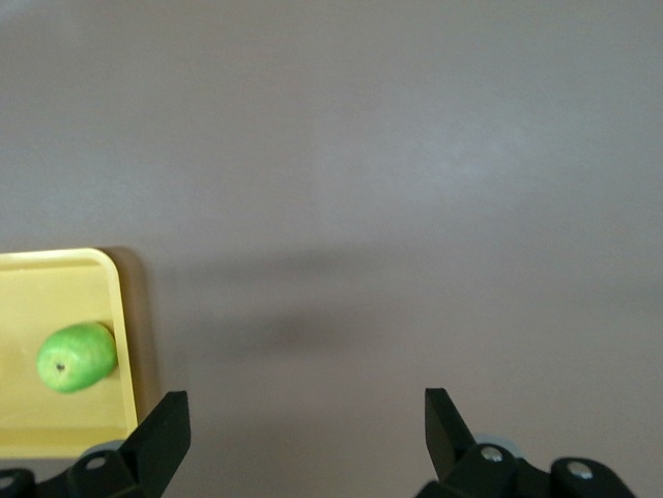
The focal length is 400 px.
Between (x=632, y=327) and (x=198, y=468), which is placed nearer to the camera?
(x=632, y=327)

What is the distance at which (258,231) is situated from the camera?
18.53 inches

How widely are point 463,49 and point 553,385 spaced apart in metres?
0.38

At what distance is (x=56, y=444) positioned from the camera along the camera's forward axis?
0.51 metres

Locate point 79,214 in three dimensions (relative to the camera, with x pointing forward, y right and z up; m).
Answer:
(0.495, -0.317, 0.045)

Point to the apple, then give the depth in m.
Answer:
[76, 357], 0.441 m

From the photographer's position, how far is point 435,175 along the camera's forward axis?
43.9cm

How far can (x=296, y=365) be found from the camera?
0.48 metres

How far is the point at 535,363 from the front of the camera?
17.71 inches

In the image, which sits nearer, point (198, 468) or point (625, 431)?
point (625, 431)

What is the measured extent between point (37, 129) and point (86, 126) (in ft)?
0.21

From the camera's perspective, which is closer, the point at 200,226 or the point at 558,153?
the point at 558,153

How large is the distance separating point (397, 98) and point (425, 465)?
42.8 centimetres

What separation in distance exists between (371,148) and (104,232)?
1.123 feet

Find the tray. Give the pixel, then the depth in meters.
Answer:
(62, 280), 0.503 meters

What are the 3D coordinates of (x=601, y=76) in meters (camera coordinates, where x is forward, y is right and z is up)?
(0.409, 0.275, 0.179)

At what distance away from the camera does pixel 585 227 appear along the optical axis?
427 millimetres

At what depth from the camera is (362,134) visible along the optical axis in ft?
1.46

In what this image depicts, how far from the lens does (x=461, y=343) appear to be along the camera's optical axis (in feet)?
1.50
